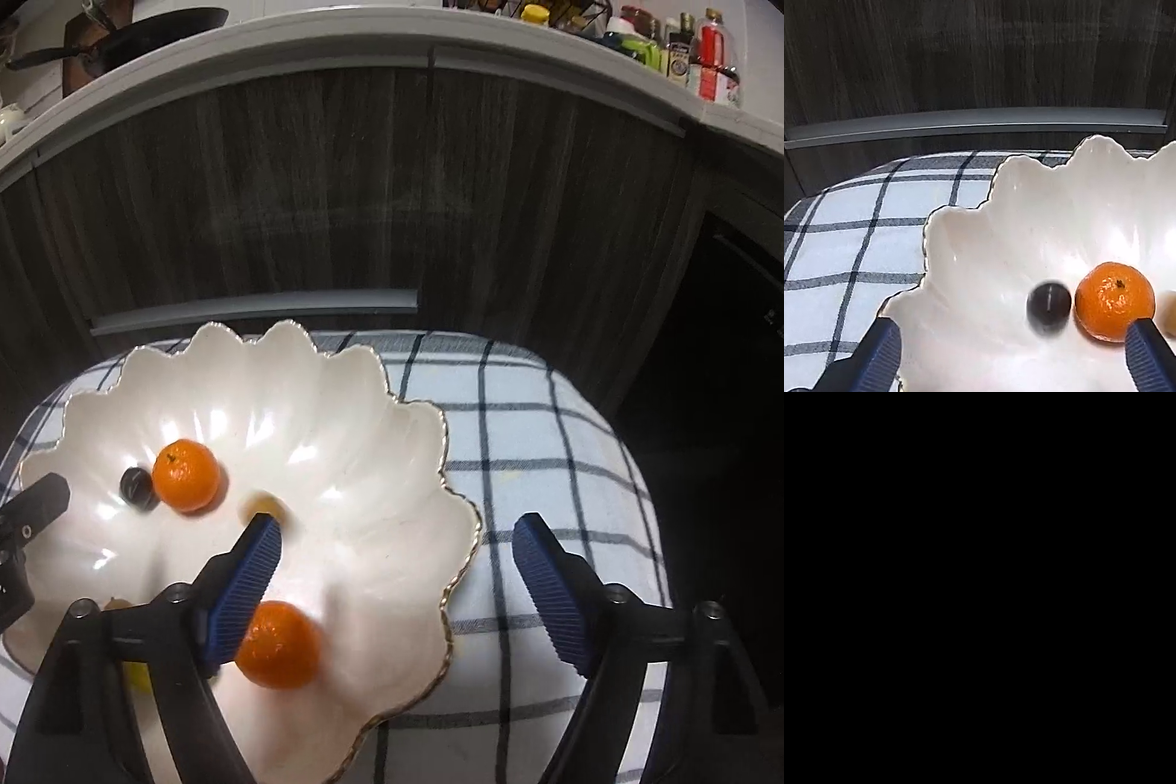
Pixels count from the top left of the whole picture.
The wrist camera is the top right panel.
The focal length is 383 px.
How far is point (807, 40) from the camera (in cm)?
40.2
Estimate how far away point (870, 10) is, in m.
0.387
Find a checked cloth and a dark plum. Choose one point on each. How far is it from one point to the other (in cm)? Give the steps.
Checked cloth: pixel (819, 250), depth ≈ 26.8 cm
Dark plum: pixel (1049, 307), depth ≈ 21.3 cm
Gap across the image ≈ 17.3 cm
Depth gap = 26.8 - 21.3 = 5.5 cm
Straight-line distance = √(gap across the image² + depth gap²) = √(17.3² + 5.5²) = 18.2 cm
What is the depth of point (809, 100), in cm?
46.7
